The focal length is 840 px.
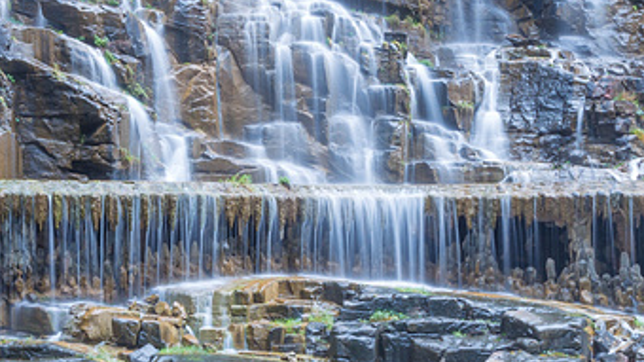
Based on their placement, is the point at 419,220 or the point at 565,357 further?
the point at 419,220

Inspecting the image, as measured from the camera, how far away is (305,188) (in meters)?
21.0

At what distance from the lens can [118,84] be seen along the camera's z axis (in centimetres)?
2526

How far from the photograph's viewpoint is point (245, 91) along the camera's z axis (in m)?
28.8

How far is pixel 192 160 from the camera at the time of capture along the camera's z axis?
25136 millimetres

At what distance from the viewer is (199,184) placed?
2013cm

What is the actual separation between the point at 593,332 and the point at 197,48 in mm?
16957

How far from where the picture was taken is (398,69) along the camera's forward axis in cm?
3015

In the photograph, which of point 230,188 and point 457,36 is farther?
point 457,36

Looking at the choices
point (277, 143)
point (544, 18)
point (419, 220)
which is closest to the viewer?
point (419, 220)

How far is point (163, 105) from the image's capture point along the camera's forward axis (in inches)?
1063

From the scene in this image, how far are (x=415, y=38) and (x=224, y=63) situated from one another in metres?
9.81

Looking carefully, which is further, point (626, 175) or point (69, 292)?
point (626, 175)

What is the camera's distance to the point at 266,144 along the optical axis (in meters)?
27.8

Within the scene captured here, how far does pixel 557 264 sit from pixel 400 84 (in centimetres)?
1034

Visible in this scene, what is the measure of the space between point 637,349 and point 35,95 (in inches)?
616

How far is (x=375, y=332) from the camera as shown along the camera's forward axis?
15496 mm

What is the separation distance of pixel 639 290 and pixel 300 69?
523 inches

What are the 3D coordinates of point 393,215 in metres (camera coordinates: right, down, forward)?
(1.69, 0.85, 21.11)

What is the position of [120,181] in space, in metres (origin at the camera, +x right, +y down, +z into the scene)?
(-5.16, -0.02, 21.20)

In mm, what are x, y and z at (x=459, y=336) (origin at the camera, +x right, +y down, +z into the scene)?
(2452, 2829, 15660)

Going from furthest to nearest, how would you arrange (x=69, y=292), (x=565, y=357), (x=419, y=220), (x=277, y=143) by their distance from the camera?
(x=277, y=143)
(x=419, y=220)
(x=69, y=292)
(x=565, y=357)

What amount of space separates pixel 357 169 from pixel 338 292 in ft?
34.1
